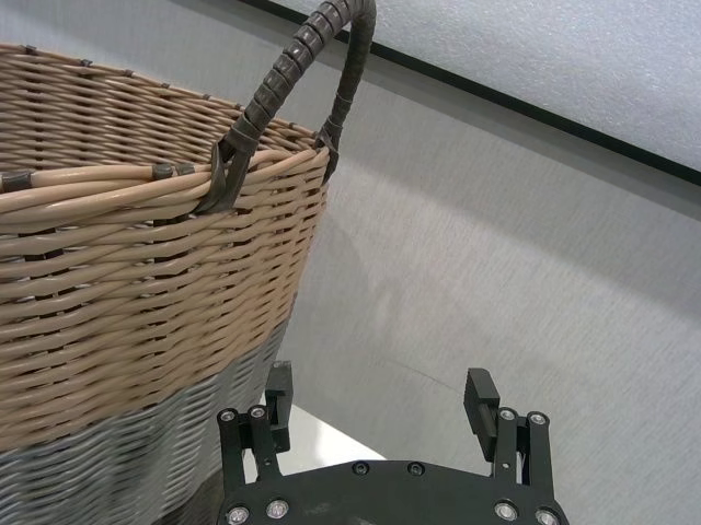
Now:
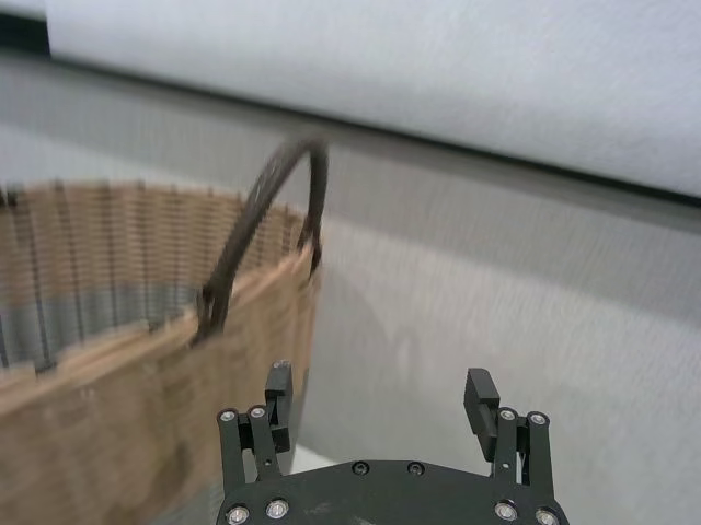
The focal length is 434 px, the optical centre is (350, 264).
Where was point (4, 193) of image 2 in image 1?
out of view
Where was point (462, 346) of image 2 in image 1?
[445, 306]
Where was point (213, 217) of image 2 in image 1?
[207, 121]
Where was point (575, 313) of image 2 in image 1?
[565, 286]
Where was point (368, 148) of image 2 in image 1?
[384, 80]
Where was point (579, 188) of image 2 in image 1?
[596, 156]
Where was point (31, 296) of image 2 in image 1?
out of view
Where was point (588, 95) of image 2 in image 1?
[629, 55]
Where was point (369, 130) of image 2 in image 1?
[390, 59]
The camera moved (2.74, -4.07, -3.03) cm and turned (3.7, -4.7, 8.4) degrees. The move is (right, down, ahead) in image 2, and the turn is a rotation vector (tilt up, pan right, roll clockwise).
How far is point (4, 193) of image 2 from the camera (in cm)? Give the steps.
Same point in image 1: out of view, so can't triangulate
Estimated depth ≈ 39.6 cm
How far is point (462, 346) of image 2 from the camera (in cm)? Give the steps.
Same point in image 1: (445, 306)
Lens distortion: small
Without the rotation = (445, 306) rotated by (-3.7, 4.7, -8.4) degrees = (491, 318)
Parallax in x = 491 - 462 = 29 px
Pixels from centre = 491 - 350 = 141 px
Depth = (focal length * move right - pixels from centre * move ahead) / parallax = (434 * 2.74 - 141 * (-3.03)) / 29 = (1189.16 - (-427.23)) / 29 = 1616.39 / 29 = 55.7 cm
